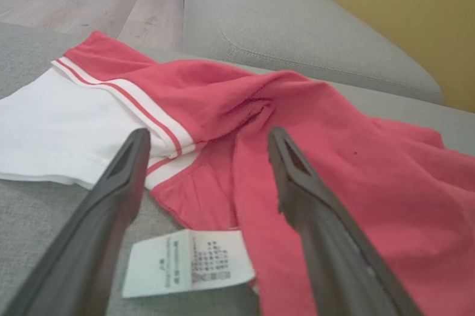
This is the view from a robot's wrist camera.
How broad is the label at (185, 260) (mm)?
28 millimeters.
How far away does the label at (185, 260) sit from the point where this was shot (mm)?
142 millimeters.
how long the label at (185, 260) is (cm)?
6.1 centimeters.
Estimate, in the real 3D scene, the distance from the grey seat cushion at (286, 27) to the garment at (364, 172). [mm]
511 millimeters.
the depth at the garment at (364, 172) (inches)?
7.3 inches.
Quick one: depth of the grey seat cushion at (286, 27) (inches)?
25.1 inches.
